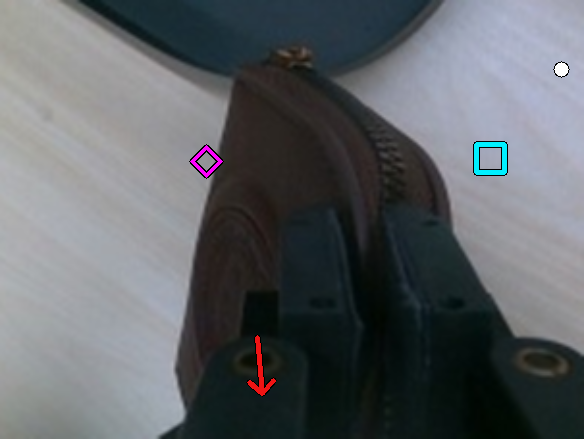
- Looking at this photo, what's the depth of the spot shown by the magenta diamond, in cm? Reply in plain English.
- The spot shown by the magenta diamond lies at roughly 25.6 cm from the camera.
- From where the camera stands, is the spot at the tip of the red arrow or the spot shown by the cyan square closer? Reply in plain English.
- When the spot at the tip of the red arrow and the spot shown by the cyan square are compared by distance to the camera, the closer is the spot at the tip of the red arrow.
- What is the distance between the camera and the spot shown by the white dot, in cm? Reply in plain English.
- The range from the camera to the spot shown by the white dot is 22.8 cm.
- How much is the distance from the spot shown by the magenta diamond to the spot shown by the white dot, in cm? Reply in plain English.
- The real-world distance between the spot shown by the magenta diamond and the spot shown by the white dot is approximately 13.7 cm.
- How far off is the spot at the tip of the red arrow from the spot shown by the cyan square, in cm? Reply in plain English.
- The distance separating the spot shown by the cyan square and the spot at the tip of the red arrow is roughly 18.9 cm.
